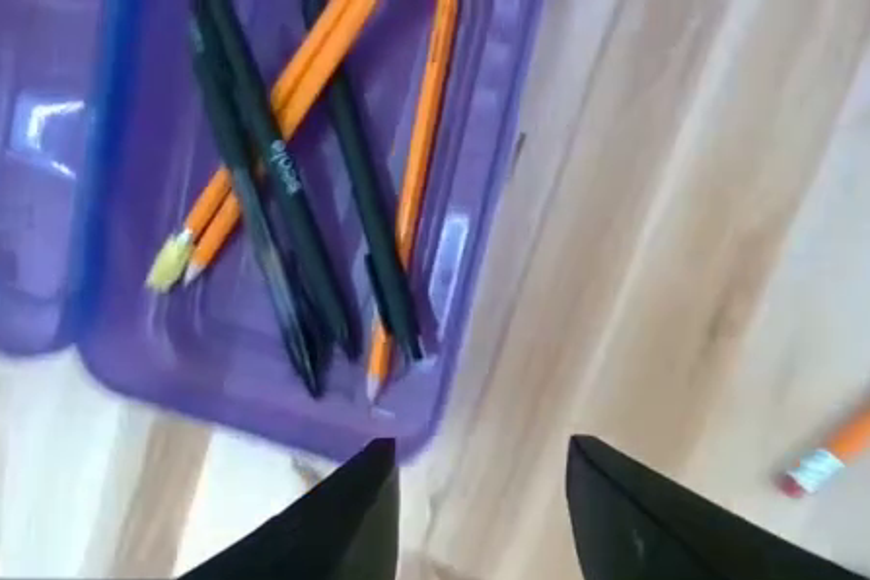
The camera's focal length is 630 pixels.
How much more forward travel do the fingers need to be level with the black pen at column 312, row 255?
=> ~12.5cm
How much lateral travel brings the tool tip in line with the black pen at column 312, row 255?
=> 5.2cm to the left
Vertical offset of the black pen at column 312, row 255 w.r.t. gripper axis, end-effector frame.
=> 1.3cm up
